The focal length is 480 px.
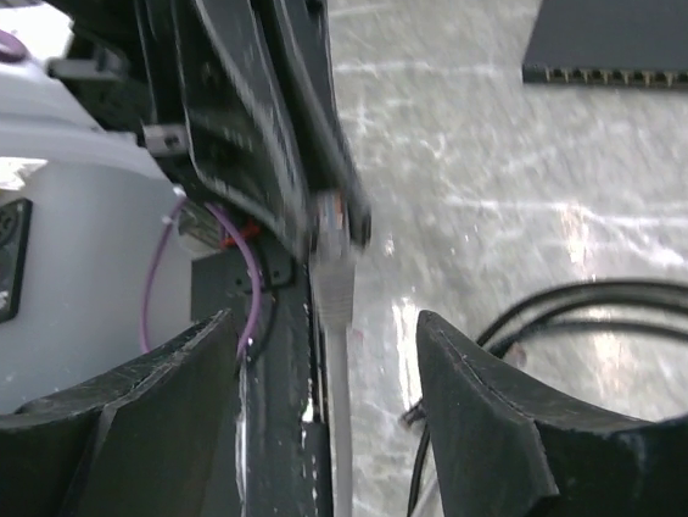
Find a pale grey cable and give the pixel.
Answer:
(335, 301)

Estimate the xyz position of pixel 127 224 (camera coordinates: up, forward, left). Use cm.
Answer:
(3.8, 54.7, 24.9)

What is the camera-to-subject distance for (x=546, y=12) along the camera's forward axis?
412mm

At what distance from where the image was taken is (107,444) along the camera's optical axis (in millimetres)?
67

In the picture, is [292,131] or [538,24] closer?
[292,131]

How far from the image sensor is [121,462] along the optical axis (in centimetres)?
7.1

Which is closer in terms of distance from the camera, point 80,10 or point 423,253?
point 80,10

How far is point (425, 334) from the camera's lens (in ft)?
0.417

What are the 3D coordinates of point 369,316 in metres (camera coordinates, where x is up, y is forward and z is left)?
(-0.048, 0.401, -0.021)

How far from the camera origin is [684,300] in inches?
12.50

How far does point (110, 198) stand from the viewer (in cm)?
57.5

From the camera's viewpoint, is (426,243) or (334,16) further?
(334,16)

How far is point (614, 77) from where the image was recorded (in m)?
0.377

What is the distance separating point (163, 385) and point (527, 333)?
30.7cm

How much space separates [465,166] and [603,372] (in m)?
0.195

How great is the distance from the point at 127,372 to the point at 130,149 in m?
0.305

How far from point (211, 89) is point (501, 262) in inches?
10.66

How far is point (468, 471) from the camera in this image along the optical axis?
3.28 inches
